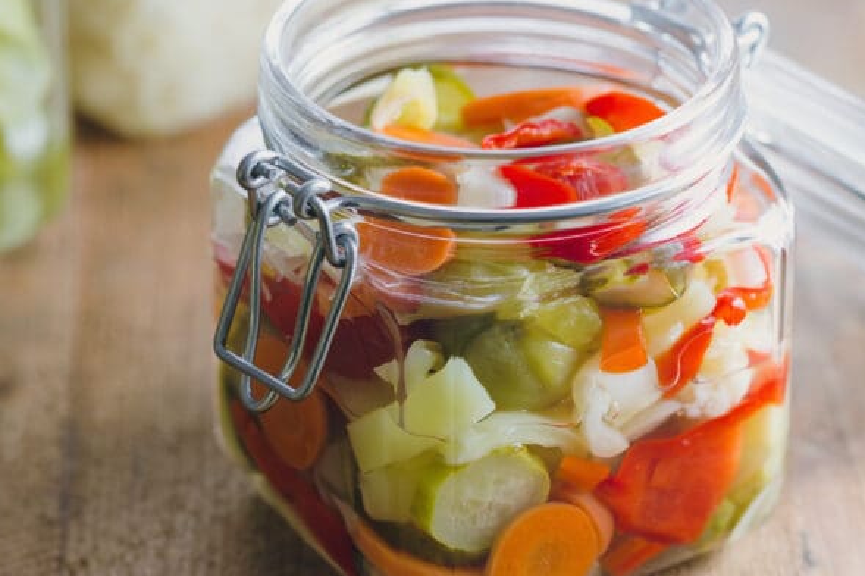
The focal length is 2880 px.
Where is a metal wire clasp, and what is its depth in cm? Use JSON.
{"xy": [331, 247], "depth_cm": 49.2}
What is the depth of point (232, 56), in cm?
69.3
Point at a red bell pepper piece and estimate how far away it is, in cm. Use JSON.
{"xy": [686, 469], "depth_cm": 52.1}
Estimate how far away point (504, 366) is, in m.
0.50
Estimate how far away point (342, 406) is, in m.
0.51
